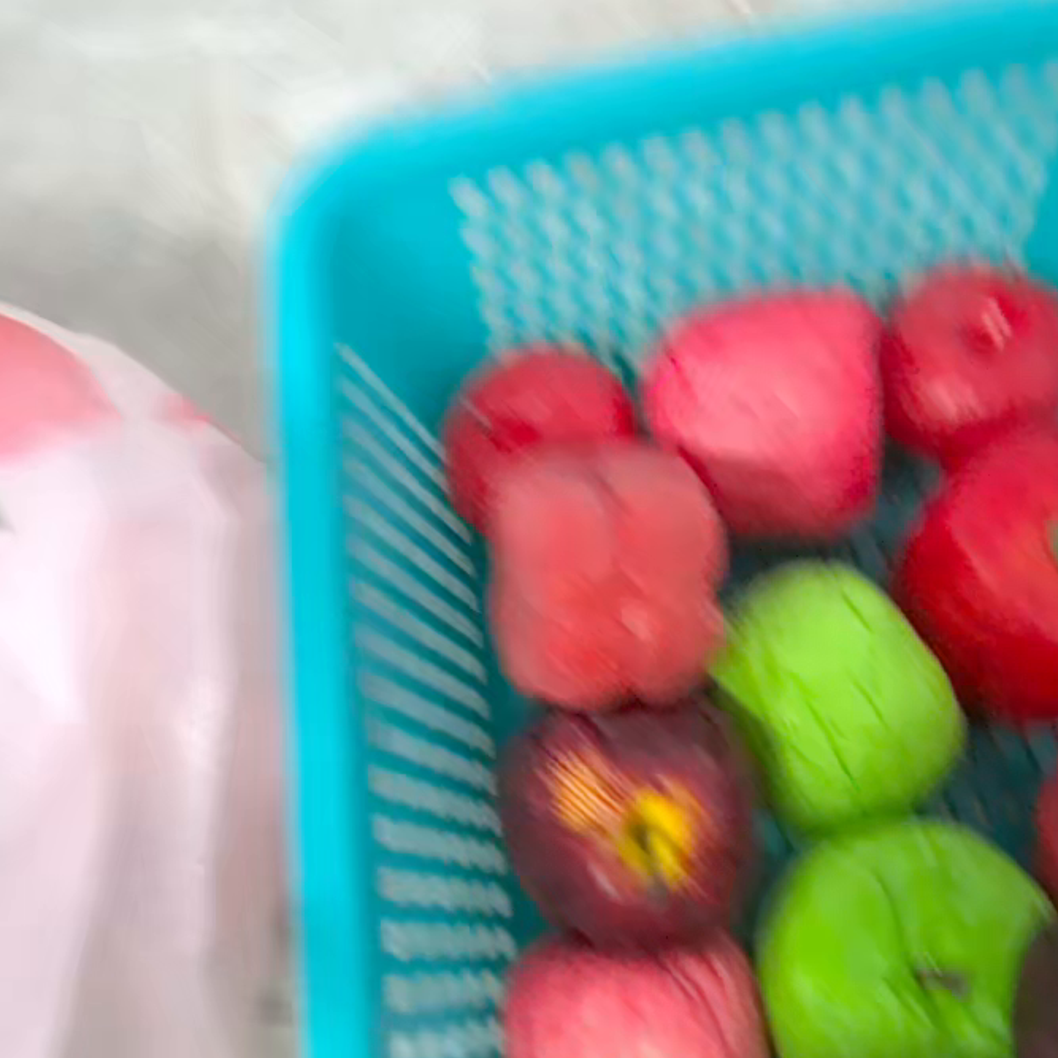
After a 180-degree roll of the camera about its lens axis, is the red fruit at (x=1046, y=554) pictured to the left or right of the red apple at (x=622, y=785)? Left.
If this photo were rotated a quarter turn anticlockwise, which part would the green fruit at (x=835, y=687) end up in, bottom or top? Top.
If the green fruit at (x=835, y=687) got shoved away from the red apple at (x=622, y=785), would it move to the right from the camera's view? Yes.
